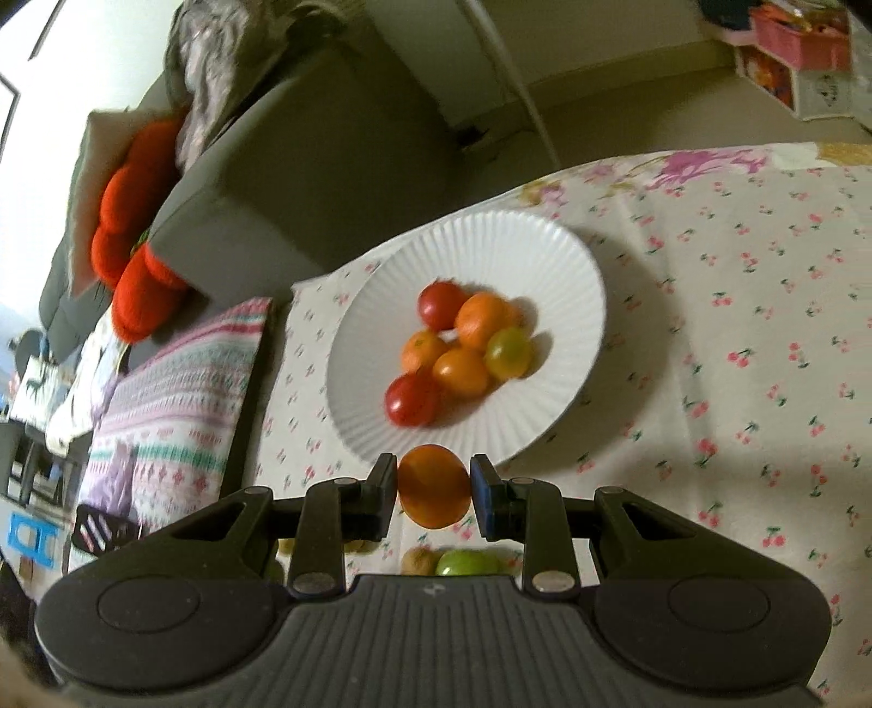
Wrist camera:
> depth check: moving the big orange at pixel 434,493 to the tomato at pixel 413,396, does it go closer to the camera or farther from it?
farther
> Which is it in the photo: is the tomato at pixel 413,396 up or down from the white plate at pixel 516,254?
down
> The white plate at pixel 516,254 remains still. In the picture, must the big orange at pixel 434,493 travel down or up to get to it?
up
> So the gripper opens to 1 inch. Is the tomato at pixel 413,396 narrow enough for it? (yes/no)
no
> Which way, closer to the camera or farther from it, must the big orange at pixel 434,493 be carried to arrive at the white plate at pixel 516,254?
farther
